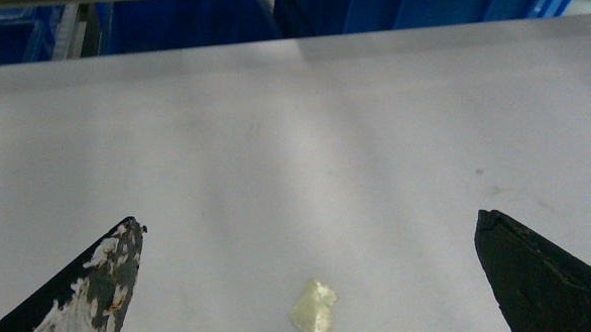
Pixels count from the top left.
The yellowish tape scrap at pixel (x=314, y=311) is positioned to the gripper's right.
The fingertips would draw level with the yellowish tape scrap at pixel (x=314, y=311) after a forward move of 8.0 centimeters.
